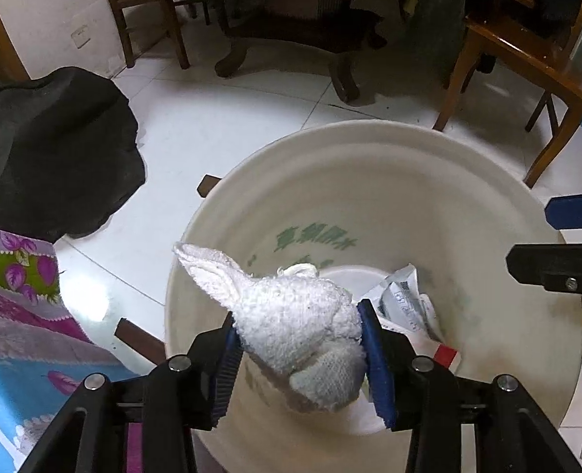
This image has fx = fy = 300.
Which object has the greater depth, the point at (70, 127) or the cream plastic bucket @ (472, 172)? the point at (70, 127)
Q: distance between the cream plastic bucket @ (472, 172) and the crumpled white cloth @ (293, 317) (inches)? ~6.6 in
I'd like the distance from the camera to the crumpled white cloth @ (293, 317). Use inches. ~3.6 in
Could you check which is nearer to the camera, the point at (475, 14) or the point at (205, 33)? the point at (475, 14)
